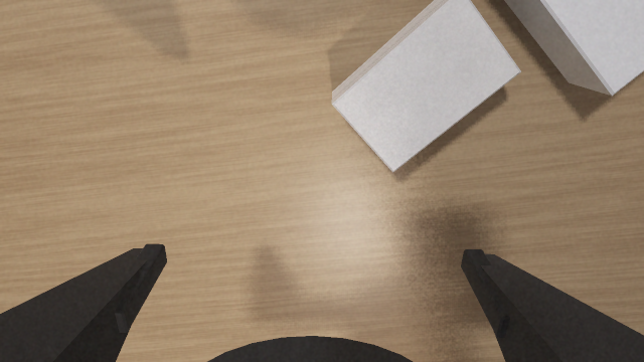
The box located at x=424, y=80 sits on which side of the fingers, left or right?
For the box located at x=424, y=80, it's right.
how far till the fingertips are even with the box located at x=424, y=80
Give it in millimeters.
I'd say 53 millimeters.
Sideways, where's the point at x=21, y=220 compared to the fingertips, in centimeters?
16.0 centimeters left, approximately.
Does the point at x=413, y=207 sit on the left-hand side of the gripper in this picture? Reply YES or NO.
NO
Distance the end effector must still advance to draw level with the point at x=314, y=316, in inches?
The point at x=314, y=316: 3.1 inches.
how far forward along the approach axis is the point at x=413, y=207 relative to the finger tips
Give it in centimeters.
The point at x=413, y=207 is 7.9 centimeters ahead.
